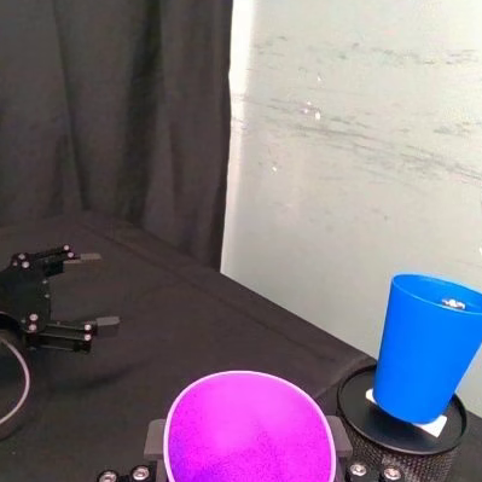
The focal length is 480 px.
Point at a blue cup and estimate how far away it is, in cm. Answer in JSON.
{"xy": [440, 320], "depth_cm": 26.5}
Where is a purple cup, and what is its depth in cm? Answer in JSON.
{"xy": [232, 445], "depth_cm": 16.9}
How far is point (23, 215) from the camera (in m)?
0.832
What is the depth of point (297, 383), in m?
0.484
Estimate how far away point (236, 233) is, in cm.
107.1
